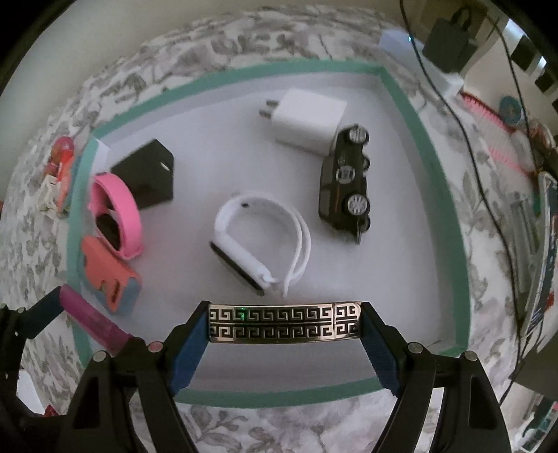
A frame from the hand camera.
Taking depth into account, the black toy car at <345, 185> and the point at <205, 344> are 109 mm apart.
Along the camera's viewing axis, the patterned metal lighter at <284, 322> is 103 mm out.
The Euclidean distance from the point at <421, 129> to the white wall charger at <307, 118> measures 85 mm.
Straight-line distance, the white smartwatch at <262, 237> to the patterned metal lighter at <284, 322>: 55 mm.
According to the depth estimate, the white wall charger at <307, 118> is 116 mm from the camera.
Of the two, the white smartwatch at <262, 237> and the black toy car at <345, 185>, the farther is the white smartwatch.
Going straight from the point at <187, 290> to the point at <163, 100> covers 164 mm.
